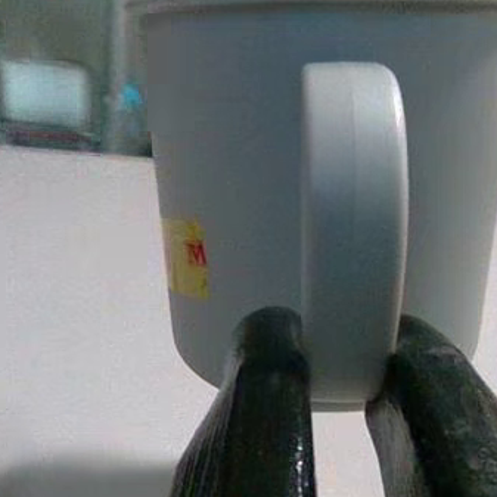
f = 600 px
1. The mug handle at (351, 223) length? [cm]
4.9 centimeters end to end.
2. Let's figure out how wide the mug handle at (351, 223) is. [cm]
Close to 1.4 centimeters.
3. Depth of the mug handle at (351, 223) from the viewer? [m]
Close to 0.078 meters.
